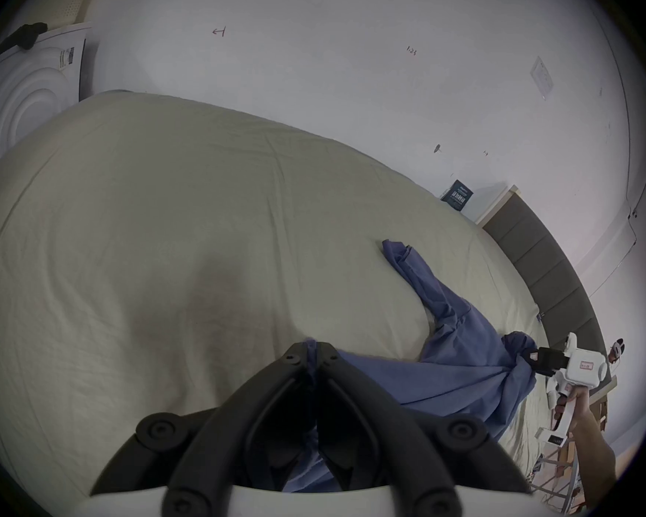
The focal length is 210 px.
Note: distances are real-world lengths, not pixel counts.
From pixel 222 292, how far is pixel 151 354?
0.087 metres

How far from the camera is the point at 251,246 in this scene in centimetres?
22.7

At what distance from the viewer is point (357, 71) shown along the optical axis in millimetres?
525

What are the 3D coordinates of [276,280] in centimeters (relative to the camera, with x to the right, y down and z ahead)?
(-4.9, 2.4, 21.5)

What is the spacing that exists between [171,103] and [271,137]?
360 millimetres

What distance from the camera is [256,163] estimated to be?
13.51 inches

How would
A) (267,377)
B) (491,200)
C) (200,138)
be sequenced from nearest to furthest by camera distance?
(267,377)
(200,138)
(491,200)

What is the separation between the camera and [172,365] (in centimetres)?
12.1

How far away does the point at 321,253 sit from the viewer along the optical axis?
0.886 ft

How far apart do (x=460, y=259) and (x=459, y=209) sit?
70.5cm

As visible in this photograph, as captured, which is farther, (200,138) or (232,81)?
(232,81)

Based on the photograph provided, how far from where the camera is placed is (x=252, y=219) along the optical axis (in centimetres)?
25.3

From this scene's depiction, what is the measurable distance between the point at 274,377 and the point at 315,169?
0.423m

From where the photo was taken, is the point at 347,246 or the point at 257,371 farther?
the point at 347,246

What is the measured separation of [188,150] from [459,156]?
105.3cm

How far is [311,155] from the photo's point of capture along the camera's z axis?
18.54 inches

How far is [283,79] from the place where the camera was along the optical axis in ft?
1.745

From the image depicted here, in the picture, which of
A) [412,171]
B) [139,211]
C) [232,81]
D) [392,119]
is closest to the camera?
[139,211]

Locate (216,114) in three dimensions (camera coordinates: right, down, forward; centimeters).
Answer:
(-28.6, -39.4, 43.7)

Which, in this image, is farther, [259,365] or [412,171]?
[412,171]

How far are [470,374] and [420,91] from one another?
88.2 cm

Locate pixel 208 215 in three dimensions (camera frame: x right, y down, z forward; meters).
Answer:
(-0.137, -0.051, 0.224)

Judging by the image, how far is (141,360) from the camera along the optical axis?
0.358 ft
